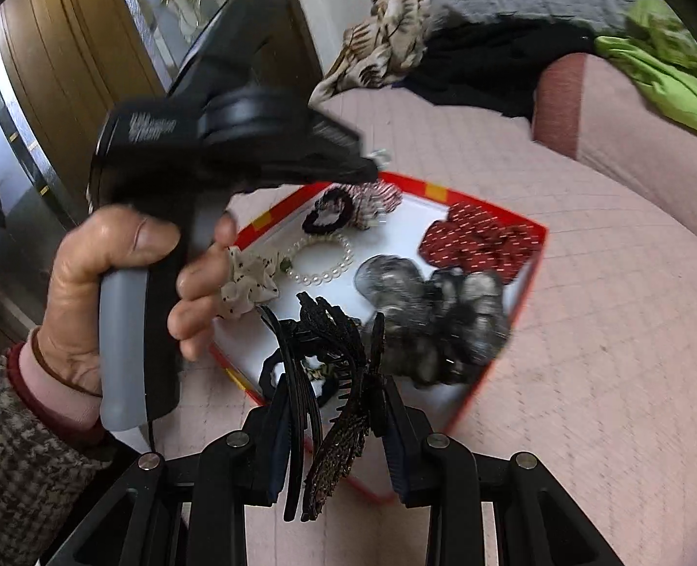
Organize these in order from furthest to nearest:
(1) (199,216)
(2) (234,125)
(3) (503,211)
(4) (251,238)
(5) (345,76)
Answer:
(5) (345,76) → (4) (251,238) → (3) (503,211) → (1) (199,216) → (2) (234,125)

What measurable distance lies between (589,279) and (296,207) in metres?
0.326

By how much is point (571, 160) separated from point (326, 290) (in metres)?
0.469

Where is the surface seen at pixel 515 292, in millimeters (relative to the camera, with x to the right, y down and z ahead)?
(138, 6, 219)

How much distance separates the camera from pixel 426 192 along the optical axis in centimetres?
30.7

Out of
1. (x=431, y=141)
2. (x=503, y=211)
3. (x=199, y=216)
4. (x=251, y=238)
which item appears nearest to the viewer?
(x=199, y=216)

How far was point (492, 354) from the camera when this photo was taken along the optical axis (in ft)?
0.500

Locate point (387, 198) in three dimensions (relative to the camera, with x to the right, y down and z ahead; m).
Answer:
(0.040, -0.087, 0.297)

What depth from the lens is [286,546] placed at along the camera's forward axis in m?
0.129

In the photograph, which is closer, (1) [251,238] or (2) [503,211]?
(2) [503,211]

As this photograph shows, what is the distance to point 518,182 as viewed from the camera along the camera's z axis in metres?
0.335

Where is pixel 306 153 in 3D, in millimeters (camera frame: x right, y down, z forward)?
(-17, -54, 116)

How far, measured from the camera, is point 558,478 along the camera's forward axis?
12.5cm

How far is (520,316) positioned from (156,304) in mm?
243

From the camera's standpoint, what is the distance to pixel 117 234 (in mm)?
81

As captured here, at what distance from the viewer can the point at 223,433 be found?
18.7 centimetres

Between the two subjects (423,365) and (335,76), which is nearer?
(423,365)

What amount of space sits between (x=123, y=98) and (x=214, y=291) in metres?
0.938

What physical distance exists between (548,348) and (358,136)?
7.82 inches

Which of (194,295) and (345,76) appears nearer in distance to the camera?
(194,295)

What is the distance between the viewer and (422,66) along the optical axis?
566 mm

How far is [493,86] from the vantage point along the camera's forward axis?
18.47 inches

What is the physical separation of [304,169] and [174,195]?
68 mm
